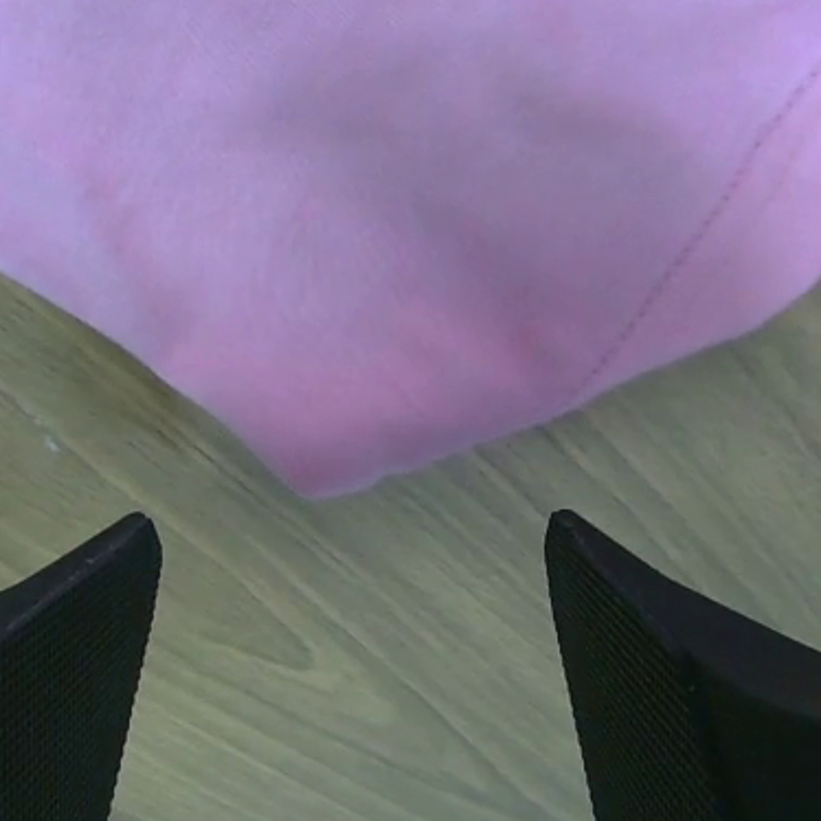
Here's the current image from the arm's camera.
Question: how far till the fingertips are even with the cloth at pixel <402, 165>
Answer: 34 mm.

